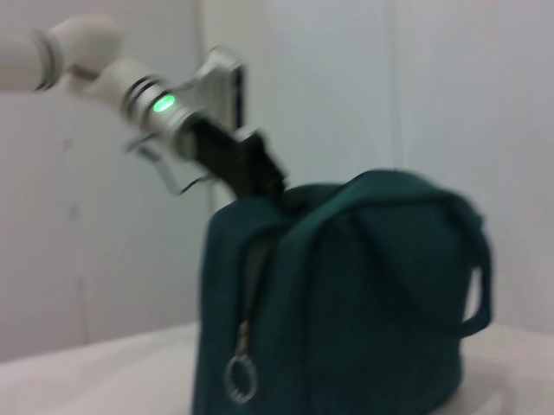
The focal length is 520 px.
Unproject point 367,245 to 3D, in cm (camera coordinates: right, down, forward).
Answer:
(5.9, 2.6, 36.5)

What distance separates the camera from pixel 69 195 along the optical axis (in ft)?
4.202

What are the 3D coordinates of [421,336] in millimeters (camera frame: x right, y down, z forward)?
(105, 97, 400)

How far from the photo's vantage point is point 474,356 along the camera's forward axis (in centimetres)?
54.5

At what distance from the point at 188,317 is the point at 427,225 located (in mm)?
1101

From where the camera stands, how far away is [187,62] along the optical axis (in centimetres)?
132.2

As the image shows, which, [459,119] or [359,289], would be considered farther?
[459,119]

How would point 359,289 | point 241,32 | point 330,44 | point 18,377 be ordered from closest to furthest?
point 359,289
point 18,377
point 330,44
point 241,32

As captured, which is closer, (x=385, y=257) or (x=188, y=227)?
(x=385, y=257)

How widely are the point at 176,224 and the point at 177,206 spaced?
0.156 feet

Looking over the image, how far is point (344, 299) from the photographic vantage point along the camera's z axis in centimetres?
36.0

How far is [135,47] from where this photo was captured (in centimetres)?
128.6

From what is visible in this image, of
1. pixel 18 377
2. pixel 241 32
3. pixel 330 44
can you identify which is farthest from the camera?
pixel 241 32

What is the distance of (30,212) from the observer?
1.261 meters

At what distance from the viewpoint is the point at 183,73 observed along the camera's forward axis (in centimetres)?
132.2

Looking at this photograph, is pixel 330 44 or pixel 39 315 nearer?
pixel 330 44

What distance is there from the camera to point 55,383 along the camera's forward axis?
1.923 ft

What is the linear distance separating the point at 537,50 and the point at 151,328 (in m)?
1.119

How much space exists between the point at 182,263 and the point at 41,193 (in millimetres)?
377

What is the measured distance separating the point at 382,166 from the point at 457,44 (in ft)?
0.662

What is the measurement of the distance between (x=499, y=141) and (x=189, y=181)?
0.902 m

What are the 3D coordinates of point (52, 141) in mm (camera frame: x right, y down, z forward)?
(-548, -162, 1258)

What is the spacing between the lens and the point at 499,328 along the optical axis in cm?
62.0
